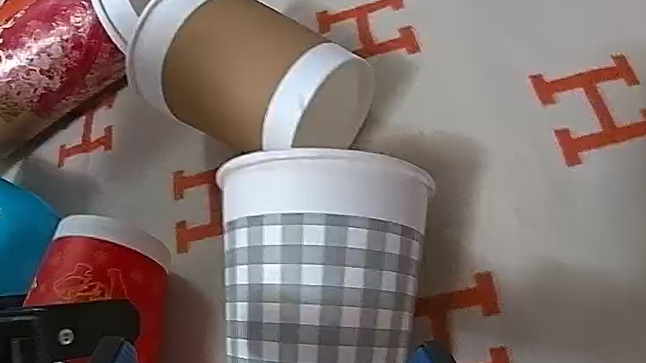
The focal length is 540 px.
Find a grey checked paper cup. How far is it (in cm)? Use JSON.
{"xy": [322, 228], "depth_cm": 14.9}
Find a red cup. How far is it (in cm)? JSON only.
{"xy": [98, 260], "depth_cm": 20.8}
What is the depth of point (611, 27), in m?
0.19
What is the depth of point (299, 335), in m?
0.15
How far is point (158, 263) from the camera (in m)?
0.22
